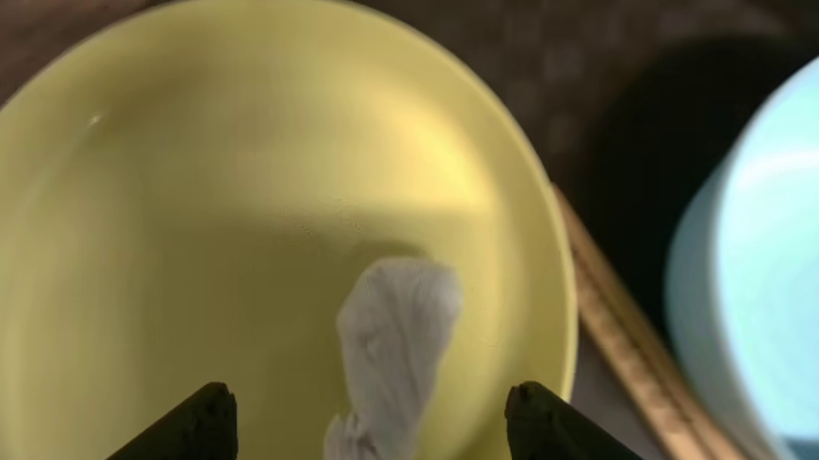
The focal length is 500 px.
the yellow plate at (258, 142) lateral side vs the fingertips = left
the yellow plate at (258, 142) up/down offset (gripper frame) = up 2.8 cm
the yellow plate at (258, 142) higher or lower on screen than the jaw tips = higher
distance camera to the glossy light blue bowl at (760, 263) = 13.6 cm
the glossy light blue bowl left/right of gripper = right
